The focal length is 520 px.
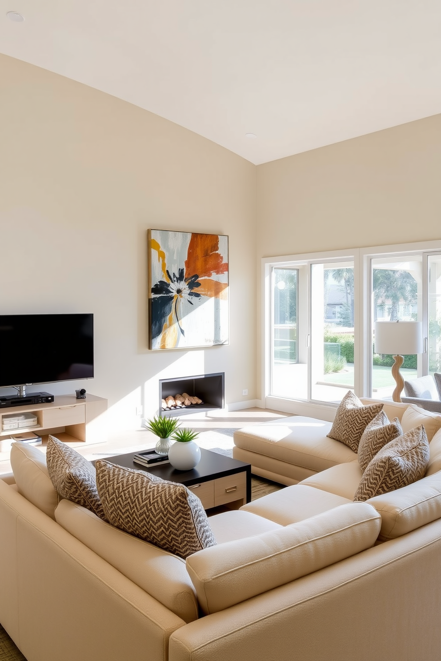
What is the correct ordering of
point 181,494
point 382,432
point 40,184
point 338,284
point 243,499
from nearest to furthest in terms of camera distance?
point 181,494
point 382,432
point 243,499
point 40,184
point 338,284

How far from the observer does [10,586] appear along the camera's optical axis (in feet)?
7.07

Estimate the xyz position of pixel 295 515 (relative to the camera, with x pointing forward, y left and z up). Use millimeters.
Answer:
(2602, -374, -923)

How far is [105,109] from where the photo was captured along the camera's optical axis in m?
5.79

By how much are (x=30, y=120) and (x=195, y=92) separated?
172cm

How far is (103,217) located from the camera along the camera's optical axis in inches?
230

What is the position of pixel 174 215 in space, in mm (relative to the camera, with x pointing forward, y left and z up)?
(6449, 570, 1423)

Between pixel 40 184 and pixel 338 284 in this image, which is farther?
pixel 338 284

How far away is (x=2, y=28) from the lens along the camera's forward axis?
462cm

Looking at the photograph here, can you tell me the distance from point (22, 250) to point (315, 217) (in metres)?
3.49

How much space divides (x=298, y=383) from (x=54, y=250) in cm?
359

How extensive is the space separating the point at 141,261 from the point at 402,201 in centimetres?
300

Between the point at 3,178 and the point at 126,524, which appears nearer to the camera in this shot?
the point at 126,524

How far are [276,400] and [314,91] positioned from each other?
154 inches

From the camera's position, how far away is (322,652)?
4.90 feet

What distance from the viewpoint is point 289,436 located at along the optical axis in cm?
404

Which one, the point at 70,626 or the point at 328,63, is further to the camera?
the point at 328,63

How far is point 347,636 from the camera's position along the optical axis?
5.13 feet

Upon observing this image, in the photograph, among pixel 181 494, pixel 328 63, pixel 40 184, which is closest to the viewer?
pixel 181 494

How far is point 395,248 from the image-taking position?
5.63 m

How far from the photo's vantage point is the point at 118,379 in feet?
19.7

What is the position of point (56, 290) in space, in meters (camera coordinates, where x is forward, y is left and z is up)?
(5.50, 1.74, 0.42)

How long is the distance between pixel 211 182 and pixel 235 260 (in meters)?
1.07
